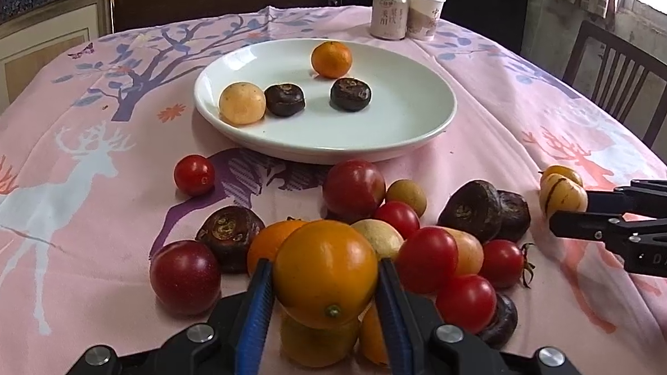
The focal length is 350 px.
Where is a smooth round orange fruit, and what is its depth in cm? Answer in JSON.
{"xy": [327, 266], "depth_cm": 10.2}
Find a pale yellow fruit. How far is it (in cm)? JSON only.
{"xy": [386, 240], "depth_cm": 16.9}
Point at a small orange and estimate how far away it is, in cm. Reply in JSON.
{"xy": [333, 61], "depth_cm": 37.5}
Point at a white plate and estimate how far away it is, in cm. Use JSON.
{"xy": [414, 103], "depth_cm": 34.9}
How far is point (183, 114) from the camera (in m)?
0.33
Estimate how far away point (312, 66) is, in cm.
39.1
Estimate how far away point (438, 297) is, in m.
0.14
